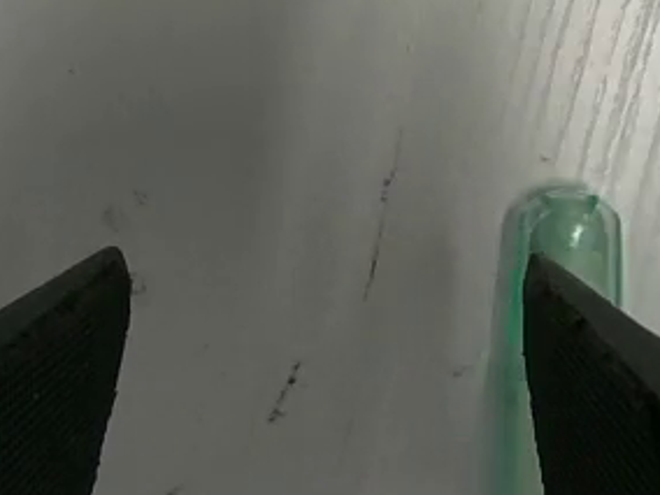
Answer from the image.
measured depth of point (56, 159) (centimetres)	19.5
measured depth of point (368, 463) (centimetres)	20.7
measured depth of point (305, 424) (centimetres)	20.6
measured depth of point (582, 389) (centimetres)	11.0
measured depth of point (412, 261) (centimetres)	19.2
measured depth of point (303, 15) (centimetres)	18.0
